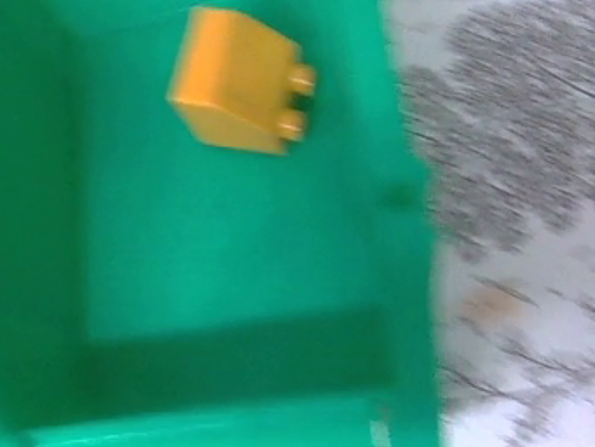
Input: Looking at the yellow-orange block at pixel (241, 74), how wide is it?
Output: 38 mm
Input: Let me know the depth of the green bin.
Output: 225 mm
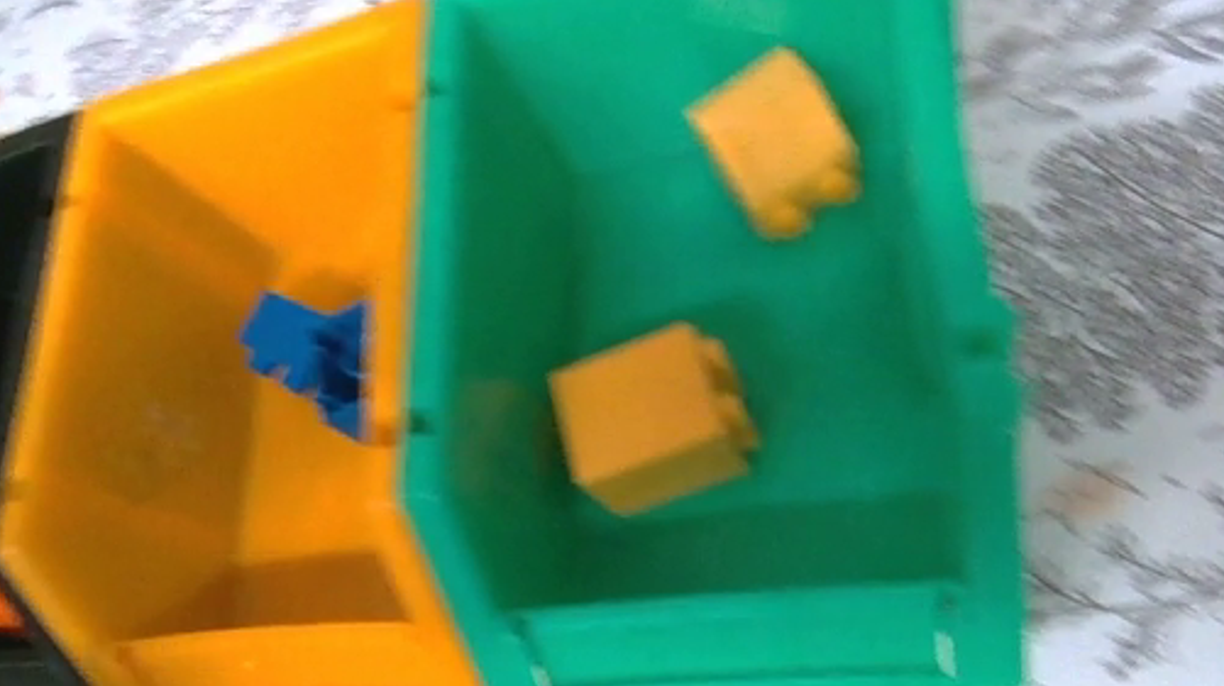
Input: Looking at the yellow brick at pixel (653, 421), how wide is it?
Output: 47 mm
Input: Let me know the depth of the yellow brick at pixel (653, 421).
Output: 233 mm
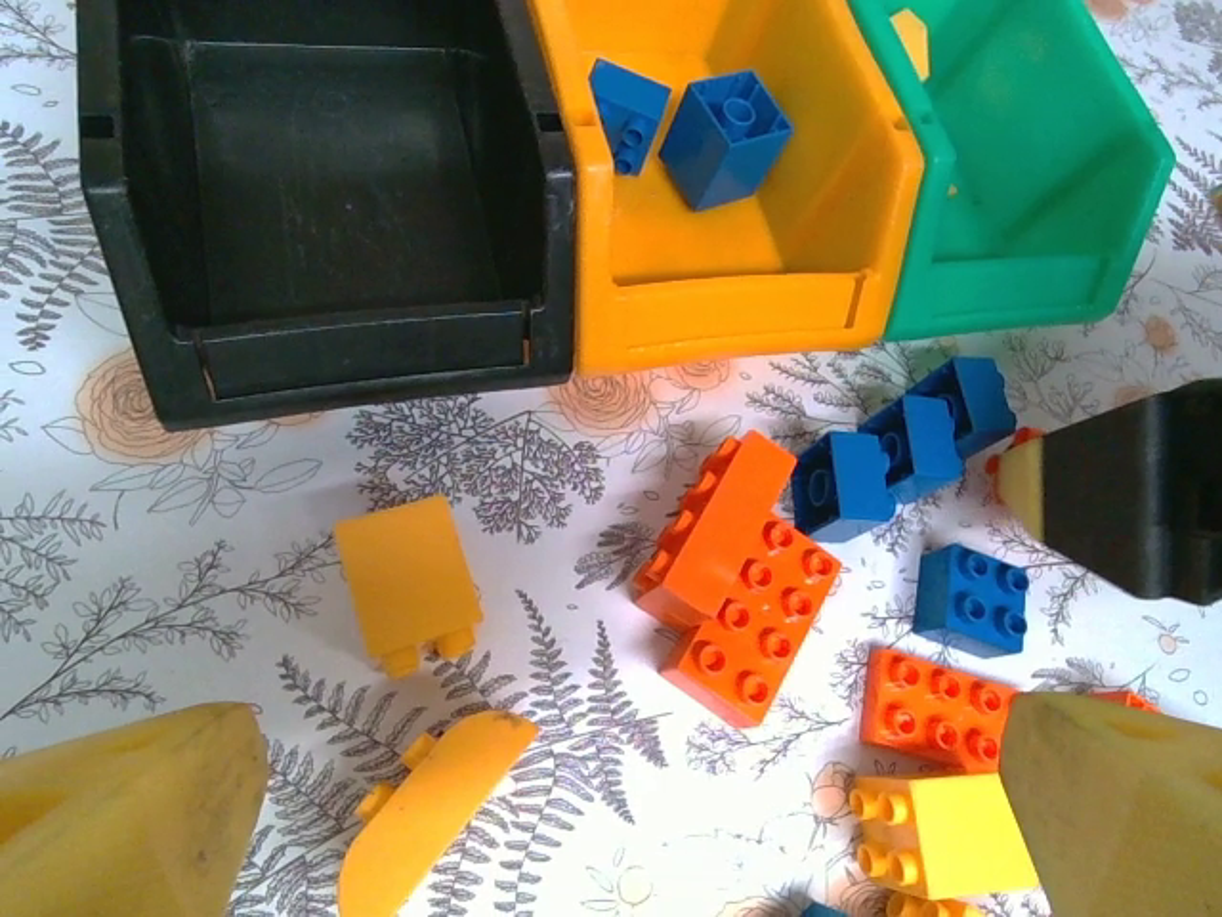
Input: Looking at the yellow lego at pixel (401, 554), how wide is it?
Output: 31 mm
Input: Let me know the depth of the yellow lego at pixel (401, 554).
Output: 205 mm
